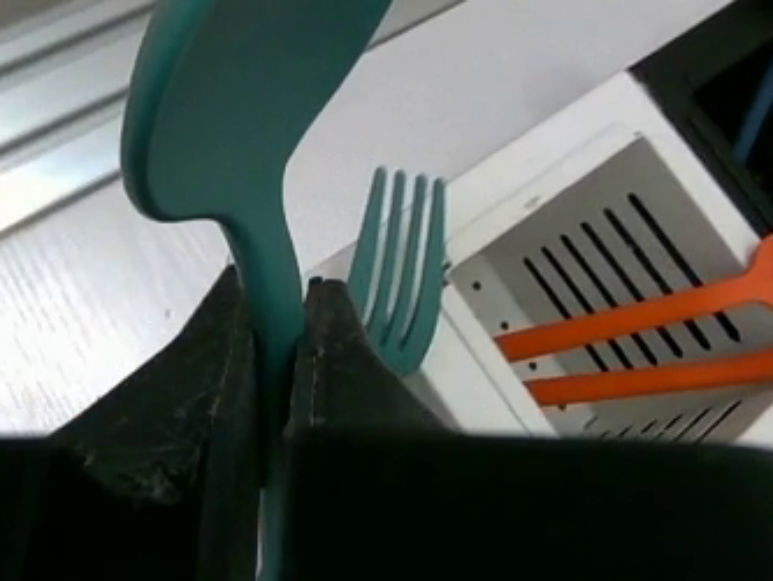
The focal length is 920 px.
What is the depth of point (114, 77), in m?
0.358
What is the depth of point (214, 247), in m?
0.335
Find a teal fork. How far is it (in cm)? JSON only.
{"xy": [398, 266], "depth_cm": 18.9}
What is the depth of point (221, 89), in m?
0.097
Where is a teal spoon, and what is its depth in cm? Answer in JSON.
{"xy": [268, 12], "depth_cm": 9.7}
